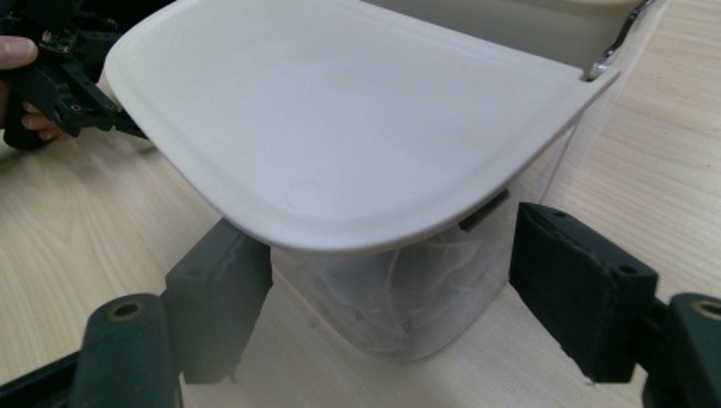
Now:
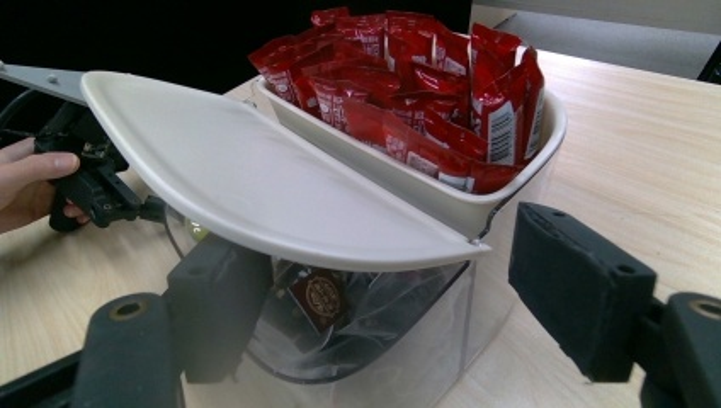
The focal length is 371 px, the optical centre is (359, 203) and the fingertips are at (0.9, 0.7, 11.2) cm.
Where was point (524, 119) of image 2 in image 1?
out of view
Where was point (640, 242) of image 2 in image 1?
[687, 156]
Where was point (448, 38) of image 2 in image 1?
out of view
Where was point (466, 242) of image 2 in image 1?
[580, 79]
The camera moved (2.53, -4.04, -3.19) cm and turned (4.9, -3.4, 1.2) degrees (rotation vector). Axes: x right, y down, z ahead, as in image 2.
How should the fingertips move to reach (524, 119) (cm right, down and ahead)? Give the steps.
In image 1: out of view, so can't triangulate
Depth ≈ 13.9 cm
Right of the camera = (x - centre x) · depth / focal length = (524 - 359) · 13.9 / 371 = 6.2 cm
Down from the camera = (y - centre y) · depth / focal length = (119 - 203) · 13.9 / 371 = -3.1 cm
Offset = (right, down, depth) - fingertips = (6.2, -3.1, 13.9) - (0.9, 0.7, 11.2) = (5.3, -3.8, 2.7) cm
If I closed now, would that point be between the fingertips? no
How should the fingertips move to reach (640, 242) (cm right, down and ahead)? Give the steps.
In image 1: (687, 156)
Lens distortion: small
Without the rotation = (687, 156) rotated by (-4.9, 3.4, -1.2) degrees = (725, 179)
Disparity in x = 725 - 640 = 85 px
Pixels from centre = 725 - 359 = 366 px
Depth = (focal length · move right - pixels from centre · move ahead) / disparity = (371 · 2.53 - 366 · (-3.19)) / 85 = (938.63 - (-1167.54)) / 85 = 2106.17 / 85 = 24.8 cm
Right of the camera ≈ 19.0 cm
Down from the camera ≈ 2.6 cm
Offset = (right, down, depth) - fingertips = (19.0, 2.6, 24.8) - (0.9, 0.7, 11.2) = (18.1, 1.9, 13.6) cm
If I closed now, would that point be between the fingertips? no
